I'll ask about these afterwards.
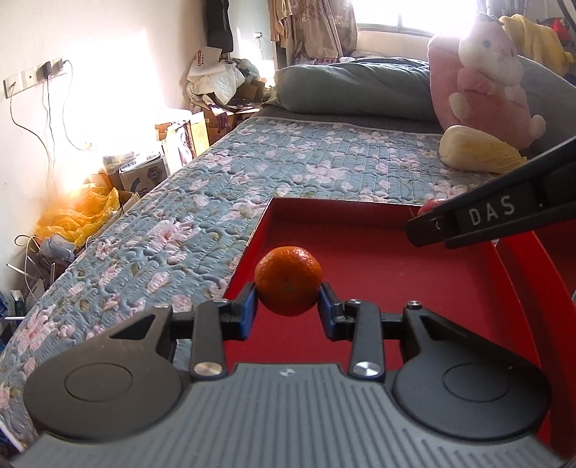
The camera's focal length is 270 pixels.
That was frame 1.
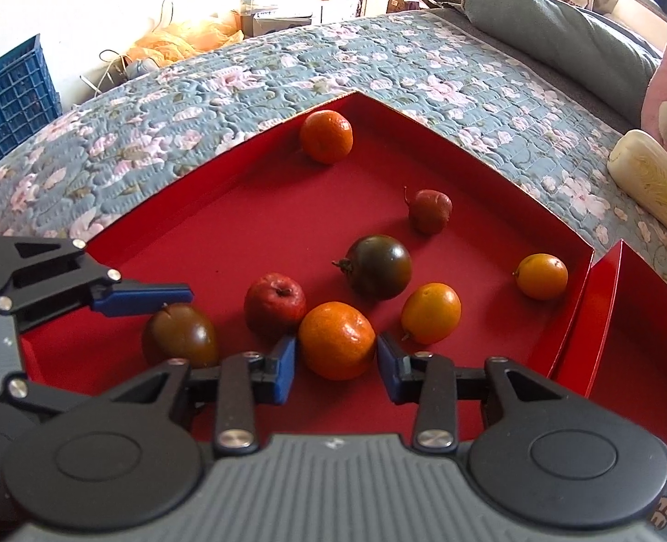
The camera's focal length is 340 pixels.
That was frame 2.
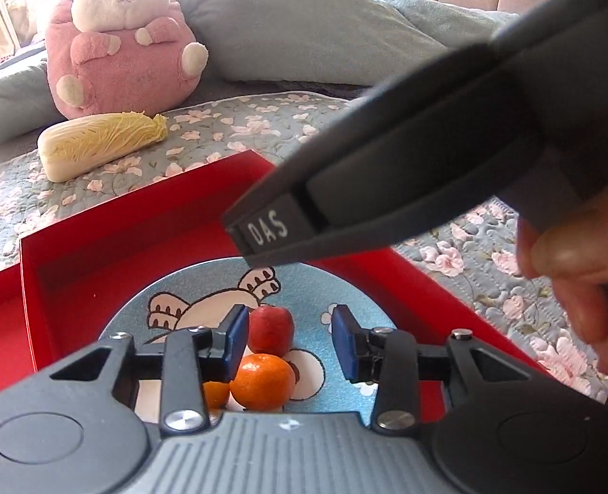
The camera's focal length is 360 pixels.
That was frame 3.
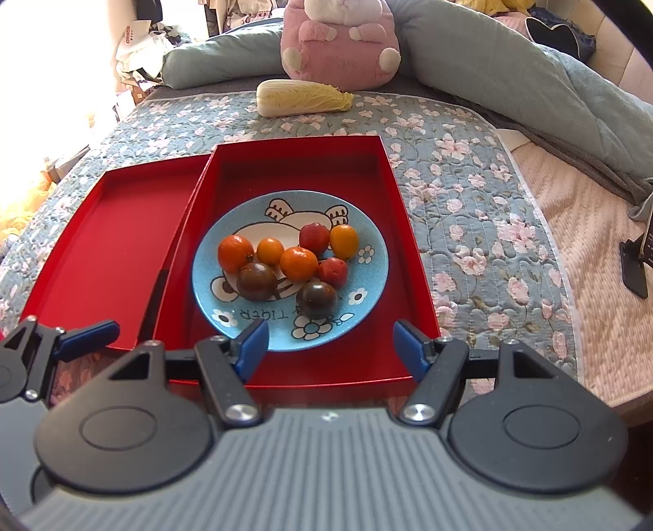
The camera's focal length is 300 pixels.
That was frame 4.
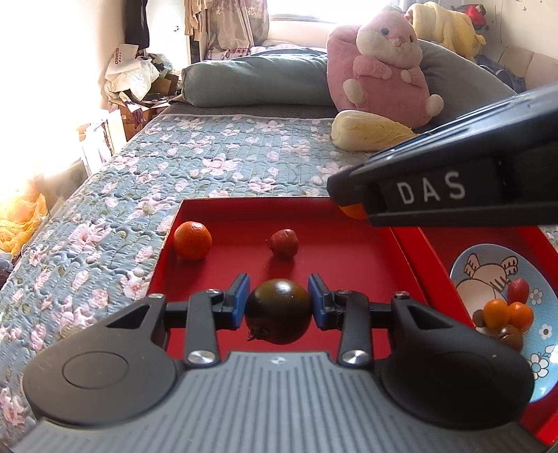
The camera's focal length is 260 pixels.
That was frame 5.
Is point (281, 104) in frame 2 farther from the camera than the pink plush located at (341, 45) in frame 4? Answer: no
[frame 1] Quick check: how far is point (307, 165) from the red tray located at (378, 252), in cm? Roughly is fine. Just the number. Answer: 23
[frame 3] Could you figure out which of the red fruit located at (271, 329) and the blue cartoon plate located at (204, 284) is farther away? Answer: blue cartoon plate
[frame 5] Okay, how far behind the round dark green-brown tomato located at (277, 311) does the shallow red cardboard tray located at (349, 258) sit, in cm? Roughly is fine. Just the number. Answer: 16
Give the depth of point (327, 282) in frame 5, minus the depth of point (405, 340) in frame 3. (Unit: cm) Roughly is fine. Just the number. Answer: 15
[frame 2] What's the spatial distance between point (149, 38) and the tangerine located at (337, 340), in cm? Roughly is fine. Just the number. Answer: 127
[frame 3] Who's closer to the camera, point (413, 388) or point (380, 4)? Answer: point (413, 388)
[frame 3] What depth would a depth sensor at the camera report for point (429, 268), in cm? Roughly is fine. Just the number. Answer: 31
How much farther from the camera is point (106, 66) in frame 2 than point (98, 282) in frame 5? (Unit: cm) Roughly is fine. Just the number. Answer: 60
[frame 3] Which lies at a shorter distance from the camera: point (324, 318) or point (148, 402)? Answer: point (148, 402)
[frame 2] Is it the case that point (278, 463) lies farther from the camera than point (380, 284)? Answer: no
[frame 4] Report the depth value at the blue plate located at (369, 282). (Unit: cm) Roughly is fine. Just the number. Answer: 31
